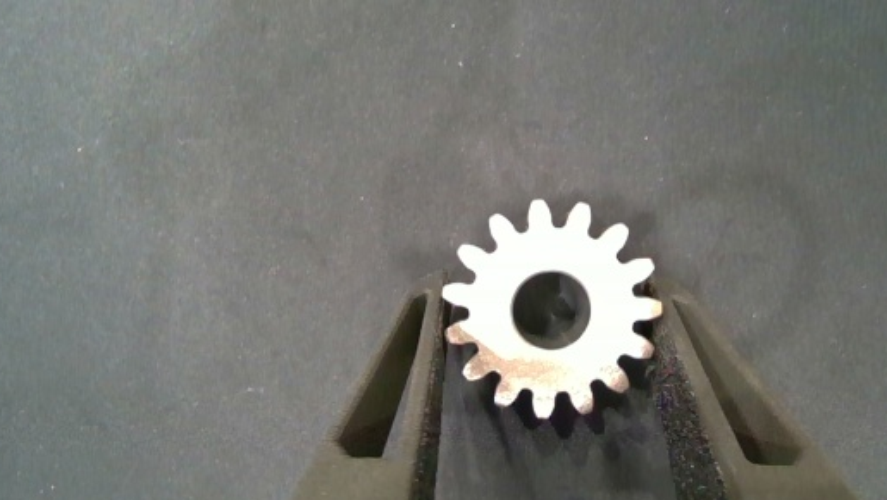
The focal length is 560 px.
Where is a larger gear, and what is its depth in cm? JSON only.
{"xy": [545, 368], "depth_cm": 11.4}
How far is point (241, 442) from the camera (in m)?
0.135
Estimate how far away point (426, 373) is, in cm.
9.4
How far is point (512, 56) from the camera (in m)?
0.126
